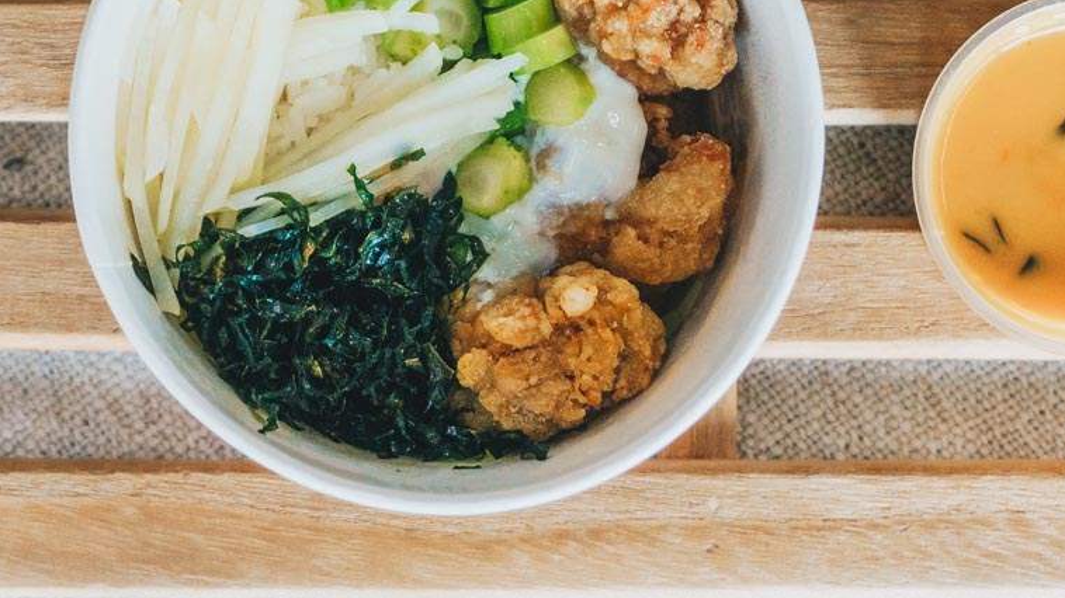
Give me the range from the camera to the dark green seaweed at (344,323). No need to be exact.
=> roughly 46 cm
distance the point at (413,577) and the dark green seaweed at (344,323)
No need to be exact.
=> roughly 8 cm
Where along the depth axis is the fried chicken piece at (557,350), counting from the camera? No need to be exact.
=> roughly 44 cm
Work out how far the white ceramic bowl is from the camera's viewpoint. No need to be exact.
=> roughly 46 cm
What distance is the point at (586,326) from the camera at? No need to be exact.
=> roughly 45 cm
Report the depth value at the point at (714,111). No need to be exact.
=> roughly 47 cm
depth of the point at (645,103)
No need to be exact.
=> roughly 47 cm
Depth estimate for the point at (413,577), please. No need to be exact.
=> roughly 51 cm
